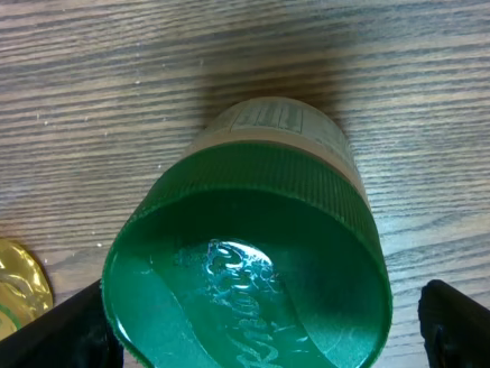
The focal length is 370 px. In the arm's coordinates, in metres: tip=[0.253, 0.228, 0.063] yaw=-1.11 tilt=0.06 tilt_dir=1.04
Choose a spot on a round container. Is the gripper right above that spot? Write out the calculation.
Round container: pixel (245, 279)
Where the gripper would land: (281, 298)
Offset right in the image ≈ -0.007 m
Offset up in the image ≈ 0.017 m
Image right, in the arm's axes = (cos(yaw), sin(yaw)) = (cos(-1.11), sin(-1.11)) = (0.445, -0.896)
Image up, in the arm's axes = (-sin(yaw), cos(yaw)) = (0.896, 0.445)
Move = offset right × image right + offset up × image up = -0.007 × (0.445, -0.896) + 0.017 × (0.896, 0.445) = (0.012, 0.014) m
Target = tip + move = (0.253, 0.228) + (0.012, 0.014) = (0.265, 0.242) m
Distance to move = √(0.012² + 0.014²) = 0.018 m
Lined up (within 0.02 m)? 0.018 < 0.02, so yes
